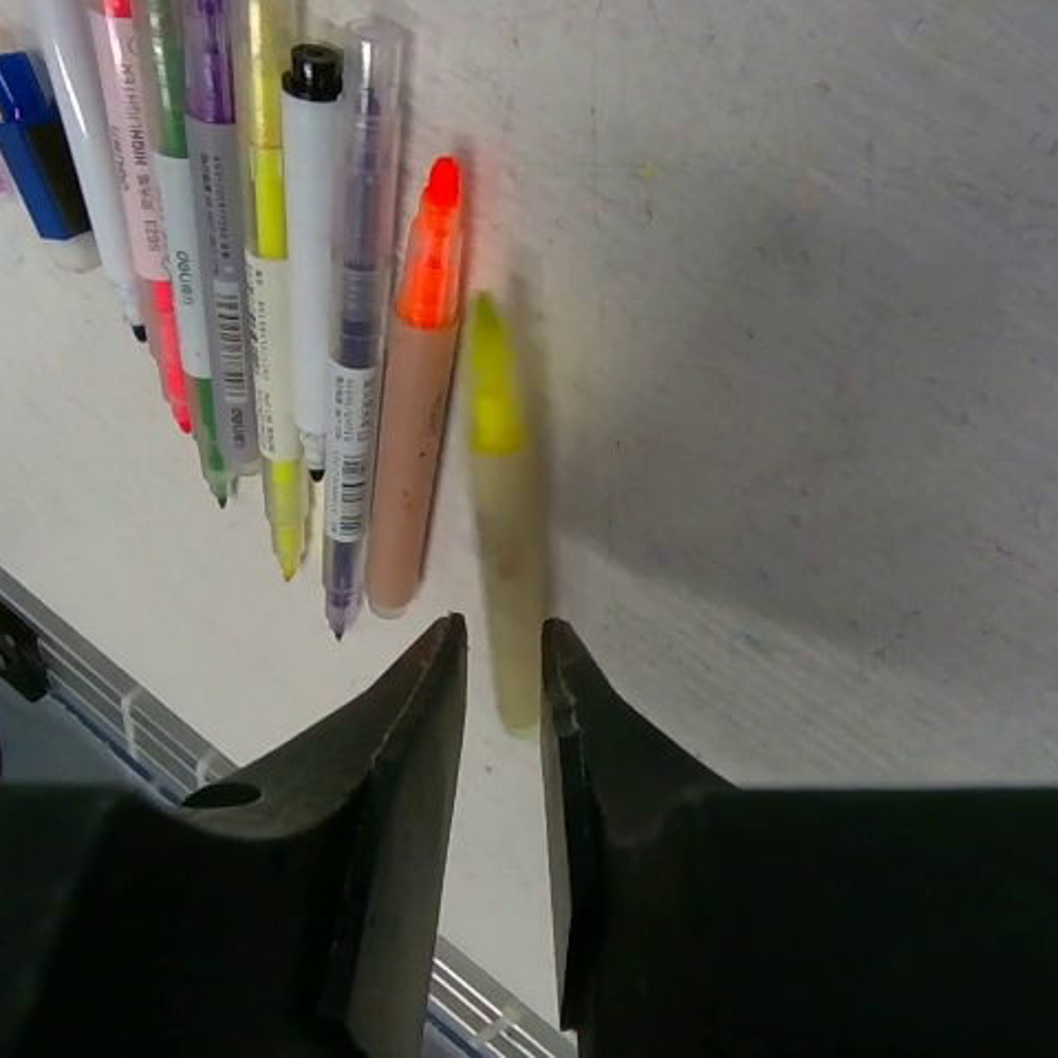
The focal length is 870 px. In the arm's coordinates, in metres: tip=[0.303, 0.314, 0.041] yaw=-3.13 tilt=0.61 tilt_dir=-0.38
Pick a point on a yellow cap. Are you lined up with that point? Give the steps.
Yellow cap: at (497, 408)
Going straight down, the gripper lands at: (575, 561)
Gap right in the image ≈ -0.015 m
Gap up in the image ≈ 0.031 m
Image right, in the arm's axes = (cos(yaw), sin(yaw)) = (cos(-3.13), sin(-3.13)) = (-1.000, -0.012)
Image up, in the arm's axes = (-sin(yaw), cos(yaw)) = (0.012, -1.000)
Move = gap right × image right + gap up × image up = -0.015 × (-1.000, -0.012) + 0.031 × (0.012, -1.000) = (0.015, -0.031) m
Target = tip + move = (0.303, 0.314) + (0.015, -0.031) = (0.318, 0.283) m
Distance to move = √(0.015² + (-0.031)²) = 0.034 m
Lined up (within 0.02 m)? 0.034 ≥ 0.02, so no
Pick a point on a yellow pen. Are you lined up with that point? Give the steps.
Yellow pen: at (505, 483)
Going straight down, the gripper lands at: (575, 561)
Gap right in the image ≈ -0.014 m
Gap up in the image ≈ 0.015 m
Image right, in the arm's axes = (cos(yaw), sin(yaw)) = (cos(-3.13), sin(-3.13)) = (-1.000, -0.012)
Image up, in the arm's axes = (-sin(yaw), cos(yaw)) = (0.012, -1.000)
Move = gap right × image right + gap up × image up = -0.014 × (-1.000, -0.012) + 0.015 × (0.012, -1.000) = (0.014, -0.015) m
Target = tip + move = (0.303, 0.314) + (0.014, -0.015) = (0.317, 0.299) m
Distance to move = √(0.014² + (-0.015)²) = 0.021 m
Lined up (within 0.02 m)? 0.021 ≥ 0.02, so no
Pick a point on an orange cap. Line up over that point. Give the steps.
Orange cap: at (428, 303)
Going straight down, the gripper lands at: (575, 561)
Gap right in the image ≈ -0.022 m
Gap up in the image ≈ 0.051 m
Image right, in the arm's axes = (cos(yaw), sin(yaw)) = (cos(-3.13), sin(-3.13)) = (-1.000, -0.012)
Image up, in the arm's axes = (-sin(yaw), cos(yaw)) = (0.012, -1.000)
Move = gap right × image right + gap up × image up = -0.022 × (-1.000, -0.012) + 0.051 × (0.012, -1.000) = (0.023, -0.051) m
Target = tip + move = (0.303, 0.314) + (0.023, -0.051) = (0.326, 0.263) m
Distance to move = √(0.023² + (-0.051)²) = 0.056 m
Lined up to begin with (within 0.02 m)? 0.056 ≥ 0.02, so no
